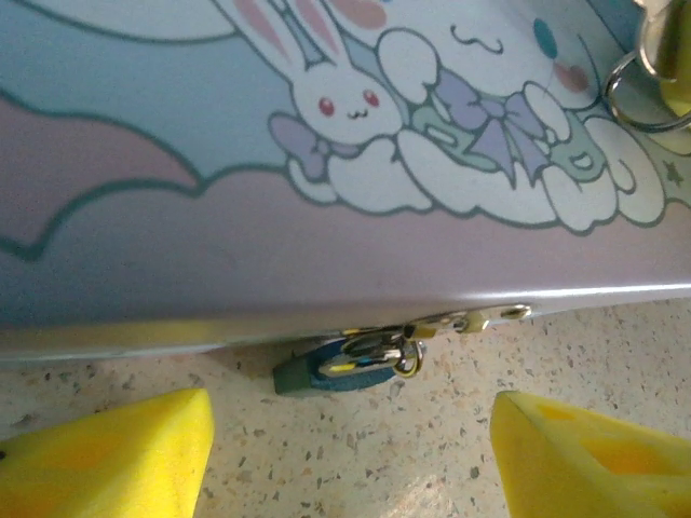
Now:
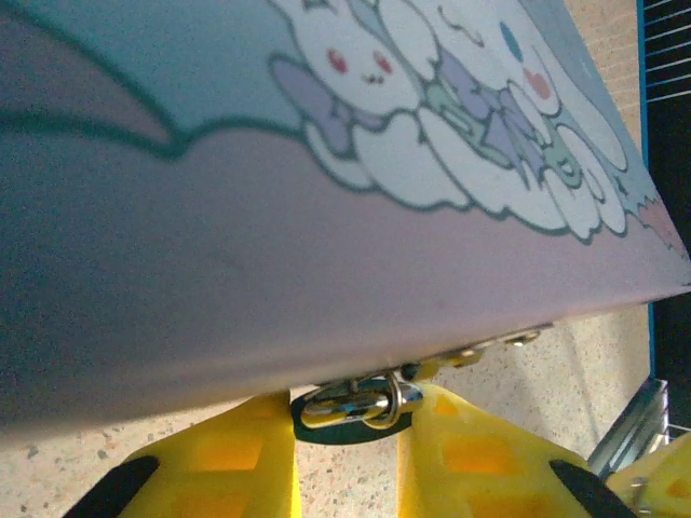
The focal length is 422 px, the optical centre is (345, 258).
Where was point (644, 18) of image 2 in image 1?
out of view
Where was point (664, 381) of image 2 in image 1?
out of view
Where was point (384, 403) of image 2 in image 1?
moved
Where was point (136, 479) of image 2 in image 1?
on the gripper
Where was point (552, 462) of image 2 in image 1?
on the gripper
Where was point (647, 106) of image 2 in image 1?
out of view
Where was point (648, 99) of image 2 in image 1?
out of view
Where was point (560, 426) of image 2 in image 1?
out of view
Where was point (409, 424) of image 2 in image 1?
on the gripper
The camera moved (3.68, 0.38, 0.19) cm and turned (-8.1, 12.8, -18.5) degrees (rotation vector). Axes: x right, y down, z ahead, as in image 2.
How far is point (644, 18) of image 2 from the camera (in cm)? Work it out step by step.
Same point in image 1: out of view, so can't triangulate
Depth ≈ 51.4 cm
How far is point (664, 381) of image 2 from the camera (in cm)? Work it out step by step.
Same point in image 1: out of view, so can't triangulate
Depth ≈ 55.9 cm
